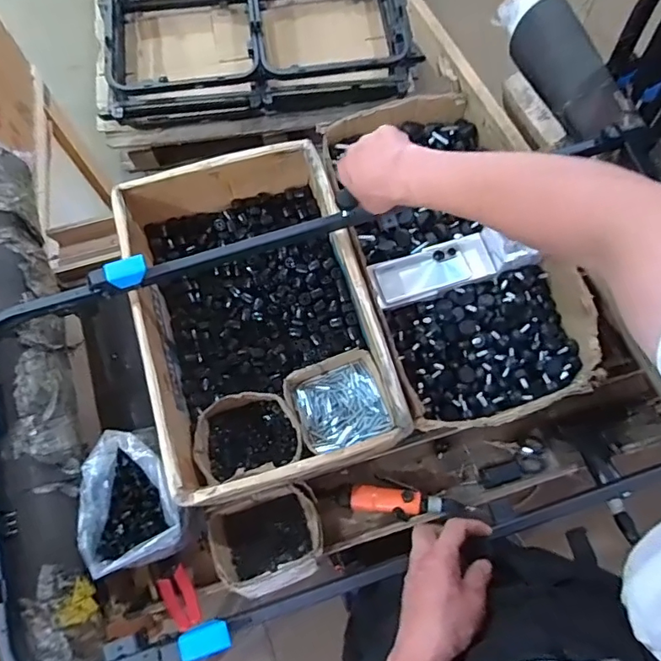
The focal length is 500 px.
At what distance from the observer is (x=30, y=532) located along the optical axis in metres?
0.652

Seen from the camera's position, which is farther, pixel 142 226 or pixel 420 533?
pixel 142 226

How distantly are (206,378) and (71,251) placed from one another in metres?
0.443

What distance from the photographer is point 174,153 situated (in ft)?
5.852

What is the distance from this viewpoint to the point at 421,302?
873 mm

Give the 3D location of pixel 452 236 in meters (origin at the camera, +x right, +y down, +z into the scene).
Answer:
(0.219, -0.169, 0.903)

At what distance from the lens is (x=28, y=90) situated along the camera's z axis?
3.556 feet

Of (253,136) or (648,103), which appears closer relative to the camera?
(648,103)

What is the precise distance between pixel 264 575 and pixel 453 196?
60.3cm

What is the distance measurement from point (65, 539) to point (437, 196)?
0.646 m

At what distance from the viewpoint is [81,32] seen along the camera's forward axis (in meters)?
2.150

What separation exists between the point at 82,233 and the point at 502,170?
2.996 ft

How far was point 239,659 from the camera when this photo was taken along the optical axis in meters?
1.436

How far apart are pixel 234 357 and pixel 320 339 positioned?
0.156 m

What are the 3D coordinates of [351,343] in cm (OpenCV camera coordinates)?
(3.7, 2.3, 86.7)

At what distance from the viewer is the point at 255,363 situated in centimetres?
88.1

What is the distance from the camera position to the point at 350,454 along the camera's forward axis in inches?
27.49

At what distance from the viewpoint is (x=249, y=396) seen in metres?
0.813

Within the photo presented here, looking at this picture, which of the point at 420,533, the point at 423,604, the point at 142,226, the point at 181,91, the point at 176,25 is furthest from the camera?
the point at 176,25

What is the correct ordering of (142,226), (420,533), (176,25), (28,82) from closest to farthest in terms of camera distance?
(420,533) → (142,226) → (28,82) → (176,25)

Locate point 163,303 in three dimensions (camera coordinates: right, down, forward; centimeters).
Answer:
(-29.8, -4.9, 89.6)

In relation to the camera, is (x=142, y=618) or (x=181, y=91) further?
(x=181, y=91)

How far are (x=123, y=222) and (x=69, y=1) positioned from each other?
1.986 metres
